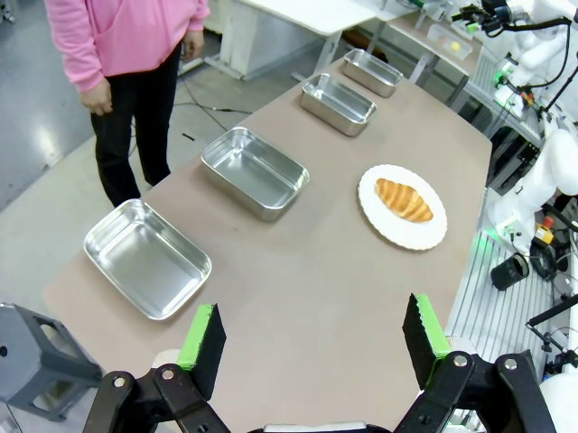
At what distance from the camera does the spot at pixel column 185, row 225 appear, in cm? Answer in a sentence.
The scene depth at the spot at pixel column 185, row 225 is 54.7 cm.
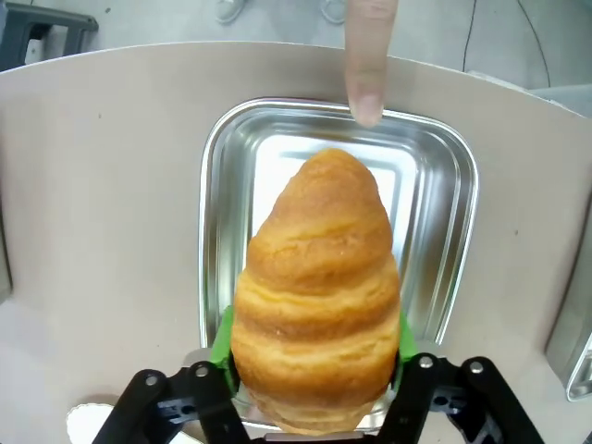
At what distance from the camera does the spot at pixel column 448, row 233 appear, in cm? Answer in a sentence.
The scene depth at the spot at pixel column 448, row 233 is 16.0 cm.
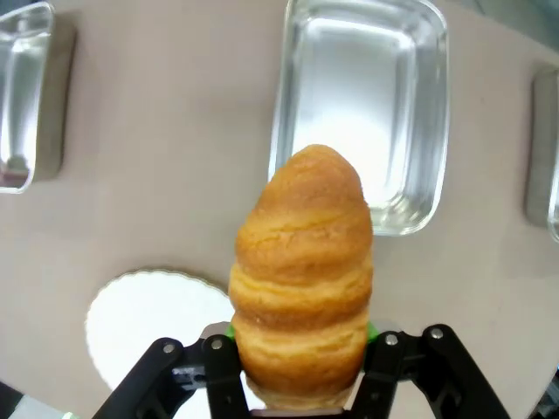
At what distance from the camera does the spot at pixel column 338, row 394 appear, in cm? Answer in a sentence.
The scene depth at the spot at pixel column 338, row 394 is 9.8 cm.
